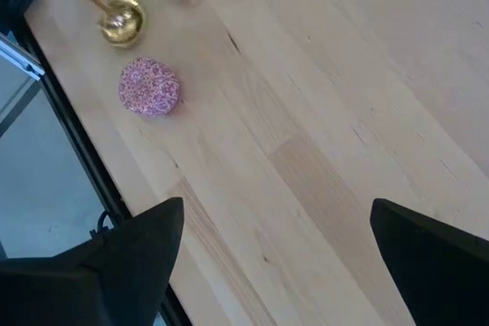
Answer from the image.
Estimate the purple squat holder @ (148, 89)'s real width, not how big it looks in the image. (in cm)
Just about 6.6 cm.
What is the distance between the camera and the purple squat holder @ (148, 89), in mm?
The purple squat holder @ (148, 89) sits about 310 mm away.
